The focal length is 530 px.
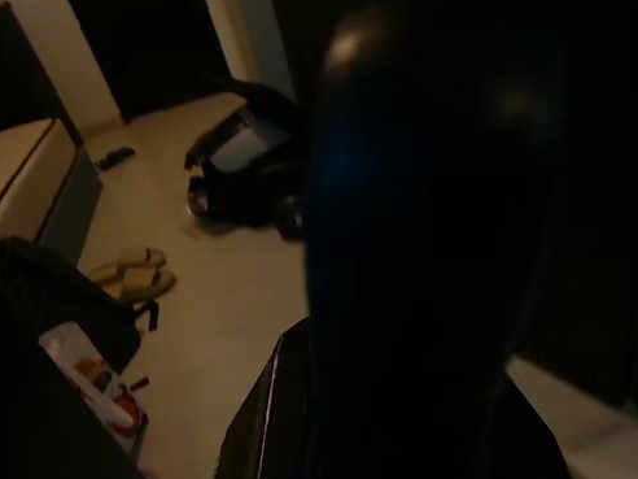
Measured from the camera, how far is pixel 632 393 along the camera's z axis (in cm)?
87.5

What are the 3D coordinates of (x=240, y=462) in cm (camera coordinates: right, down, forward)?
(-1.0, 2.8, 6.6)

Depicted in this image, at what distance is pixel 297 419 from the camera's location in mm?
69

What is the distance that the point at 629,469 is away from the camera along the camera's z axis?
828 mm

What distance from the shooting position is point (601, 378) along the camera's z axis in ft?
2.97

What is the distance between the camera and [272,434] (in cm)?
6.8

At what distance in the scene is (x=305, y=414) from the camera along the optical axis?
69 millimetres

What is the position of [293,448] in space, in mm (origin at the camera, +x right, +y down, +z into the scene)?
(-3, 26, 66)

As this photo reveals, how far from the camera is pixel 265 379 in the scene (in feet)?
0.25

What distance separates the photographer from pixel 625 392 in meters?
0.88

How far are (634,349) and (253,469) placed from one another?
36.30 inches

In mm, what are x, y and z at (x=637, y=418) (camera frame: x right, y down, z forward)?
(542, 304, 889)

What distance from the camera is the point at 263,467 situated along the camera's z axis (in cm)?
6.4
